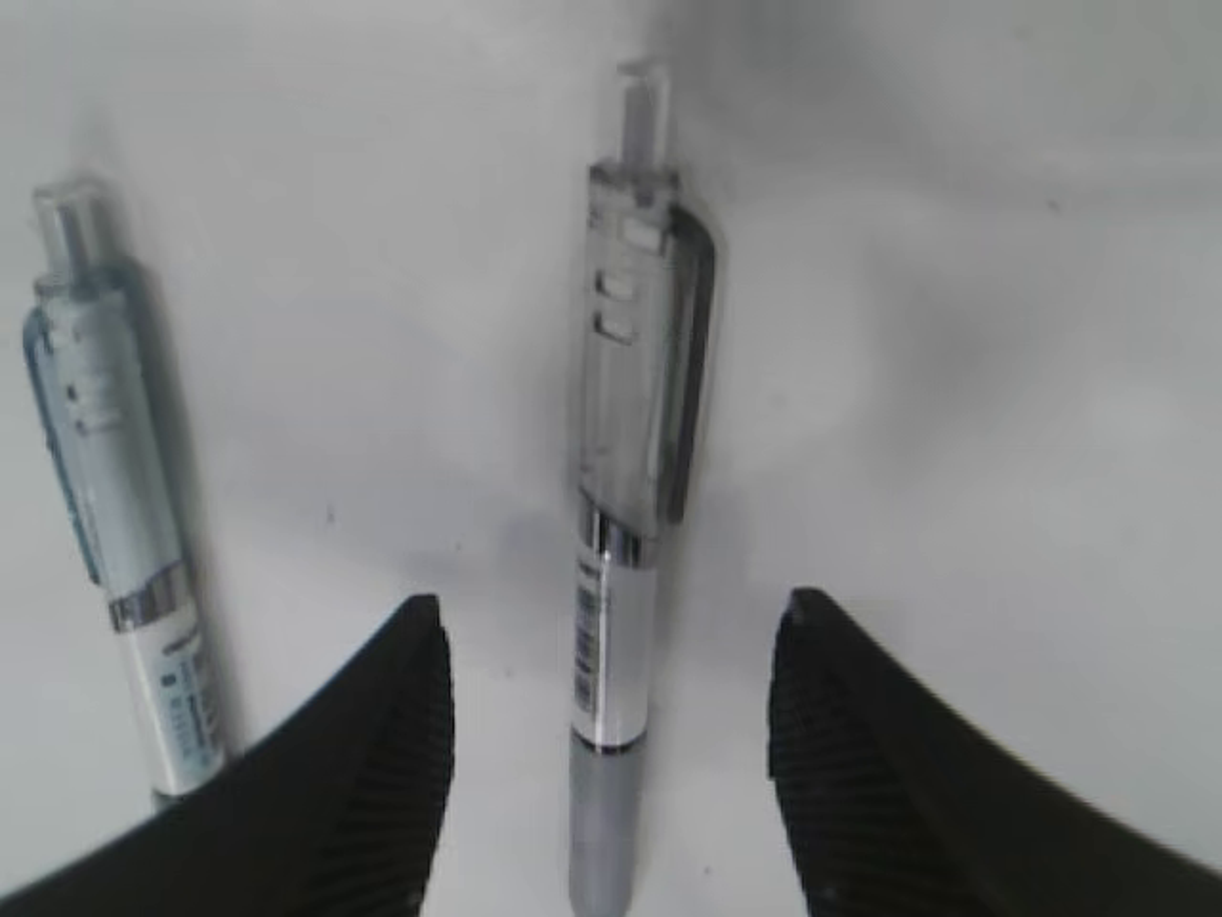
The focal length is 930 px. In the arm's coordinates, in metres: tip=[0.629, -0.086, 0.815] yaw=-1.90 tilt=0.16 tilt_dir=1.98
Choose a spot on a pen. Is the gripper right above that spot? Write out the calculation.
Pen: pixel (629, 575)
Spot straight below the gripper: (613, 567)
Offset right in the image ~ 0.002 m
Offset up in the image ~ -0.002 m
Image right, in the arm's axes = (cos(yaw), sin(yaw)) = (cos(-1.90), sin(-1.90)) = (-0.323, -0.946)
Image up, in the arm's axes = (-sin(yaw), cos(yaw)) = (0.946, -0.323)
Move = offset right * image right + offset up * image up = 0.002 * (-0.323, -0.946) + (-0.002) * (0.946, -0.323) = (-0.003, -0.001) m
Target = tip + move = (0.629, -0.086) + (-0.003, -0.001) = (0.626, -0.087) m
Length of the move = sqrt((-0.003)**2 + (-0.001)**2) = 0.003 m
Lined up (within 0.02 m)? 0.003 < 0.02, so yes
